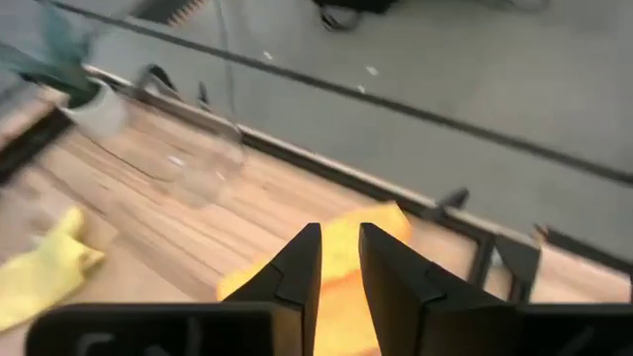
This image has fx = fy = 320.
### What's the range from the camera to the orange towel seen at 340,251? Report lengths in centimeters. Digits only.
47.3

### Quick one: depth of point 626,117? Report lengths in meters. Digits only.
1.678

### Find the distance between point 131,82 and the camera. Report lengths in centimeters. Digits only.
76.4

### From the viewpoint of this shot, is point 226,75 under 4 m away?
yes

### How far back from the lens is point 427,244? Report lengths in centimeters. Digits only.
49.7

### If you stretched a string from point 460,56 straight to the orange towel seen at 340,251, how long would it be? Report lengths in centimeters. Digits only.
203.1

